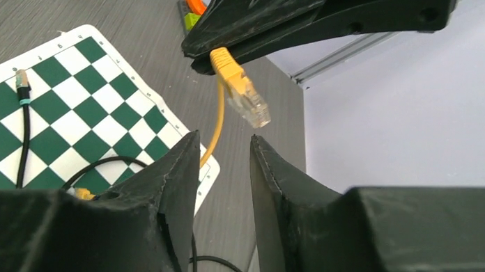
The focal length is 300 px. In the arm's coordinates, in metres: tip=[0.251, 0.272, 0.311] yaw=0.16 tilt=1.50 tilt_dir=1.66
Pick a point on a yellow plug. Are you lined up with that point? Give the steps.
Yellow plug: at (247, 102)
Where the gripper would land, going straight down: (31, 227)
Offset right in the image ≈ -0.019 m, ignoring height (the point only appears right of the landing spot because of the viewpoint)
Offset up in the image ≈ -0.002 m
Image right, in the arm's axes = (cos(yaw), sin(yaw)) = (cos(0.16), sin(0.16)) = (0.987, 0.159)
Image up, in the arm's axes = (-sin(yaw), cos(yaw)) = (-0.159, 0.987)
Move = offset right × image right + offset up × image up = -0.019 × (0.987, 0.159) + (-0.002) × (-0.159, 0.987) = (-0.018, -0.005) m
Goal = tip + move = (0.251, 0.272) + (-0.018, -0.005) = (0.233, 0.267) m
Distance to move = √((-0.018)² + (-0.005)²) = 0.019 m
Lined up (within 0.02 m)? 0.019 < 0.02, so yes
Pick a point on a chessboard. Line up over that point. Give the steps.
Chessboard: at (99, 116)
Where the gripper would land, going straight down: (31, 227)
Offset right in the image ≈ 0.039 m
Offset up in the image ≈ 0.158 m
Image right, in the arm's axes = (cos(yaw), sin(yaw)) = (cos(0.16), sin(0.16)) = (0.987, 0.159)
Image up, in the arm's axes = (-sin(yaw), cos(yaw)) = (-0.159, 0.987)
Move = offset right × image right + offset up × image up = 0.039 × (0.987, 0.159) + 0.158 × (-0.159, 0.987) = (0.013, 0.162) m
Goal = tip + move = (0.251, 0.272) + (0.013, 0.162) = (0.264, 0.434) m
Distance to move = √(0.013² + 0.162²) = 0.163 m
Lined up before the move (within 0.02 m)? 0.163 ≥ 0.02, so no
